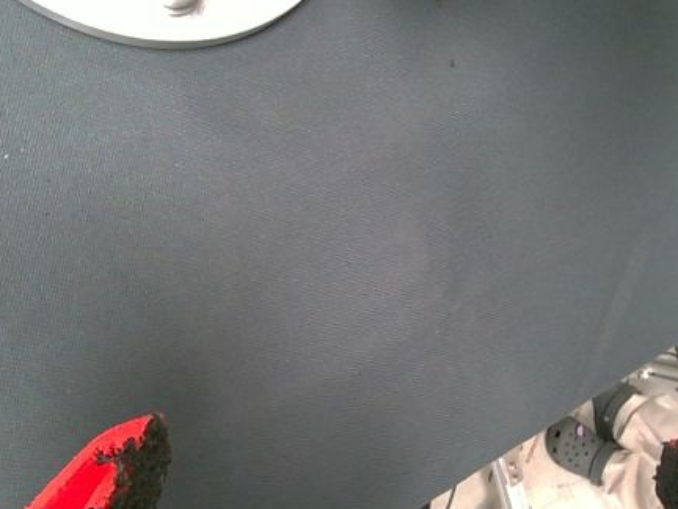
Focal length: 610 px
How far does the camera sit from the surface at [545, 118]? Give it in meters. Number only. 0.238
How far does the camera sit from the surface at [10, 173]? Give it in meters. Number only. 0.160
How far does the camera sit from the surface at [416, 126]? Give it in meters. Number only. 0.213
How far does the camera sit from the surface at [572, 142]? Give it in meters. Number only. 0.244
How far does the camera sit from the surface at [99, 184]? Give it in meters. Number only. 0.169
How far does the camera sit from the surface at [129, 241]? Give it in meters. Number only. 0.172
